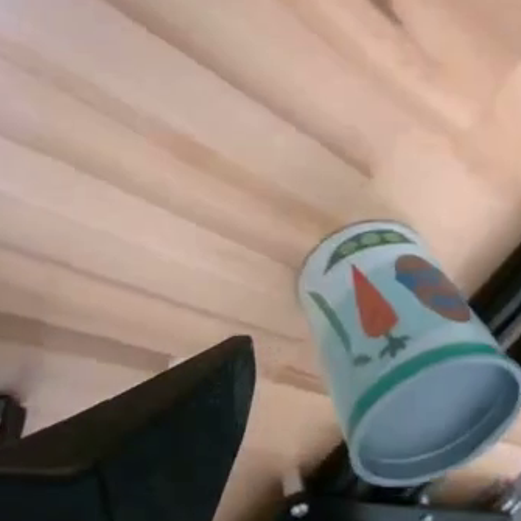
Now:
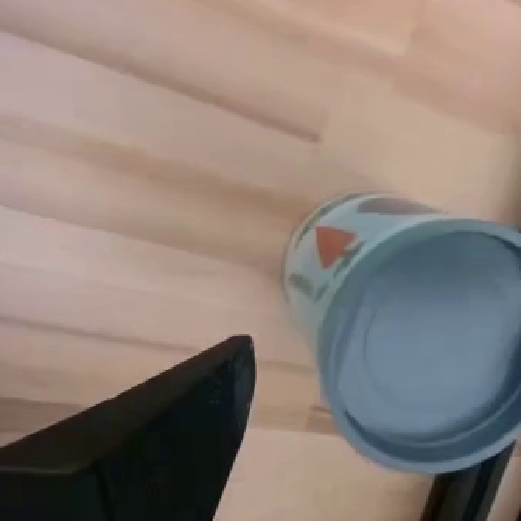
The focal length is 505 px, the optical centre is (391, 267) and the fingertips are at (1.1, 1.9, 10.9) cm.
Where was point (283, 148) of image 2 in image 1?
[339, 174]
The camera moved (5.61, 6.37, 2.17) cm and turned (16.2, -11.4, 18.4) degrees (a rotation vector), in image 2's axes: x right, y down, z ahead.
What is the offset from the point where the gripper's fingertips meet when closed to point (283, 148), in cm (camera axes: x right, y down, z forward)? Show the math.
In image 1: (339, 174)
Lens distortion: small
Without the rotation = (339, 174) rotated by (-16.2, 11.4, -18.4) degrees = (435, 321)
Shift in y = 321 - 148 = 173 px
Pixels from centre = 321 - 267 = 54 px
Depth = (focal length * move down - pixels from centre * move ahead) / shift = (505 * 6.37 - 54 * 2.17) / 173 = (3216.85 - 117.18) / 173 = 3099.67 / 173 = 17.9 cm
Right of the camera = (x - centre x) * depth / focal length = (283 - 391) * 17.9 / 505 = -3.8 cm
Down from the camera = (y - centre y) * depth / focal length = (148 - 267) * 17.9 / 505 = -4.2 cm
Offset = (right, down, depth) - fingertips = (-3.8, -4.2, 17.9) - (1.1, 1.9, 10.9) = (-4.9, -6.1, 7.0) cm
Between the fingers? no
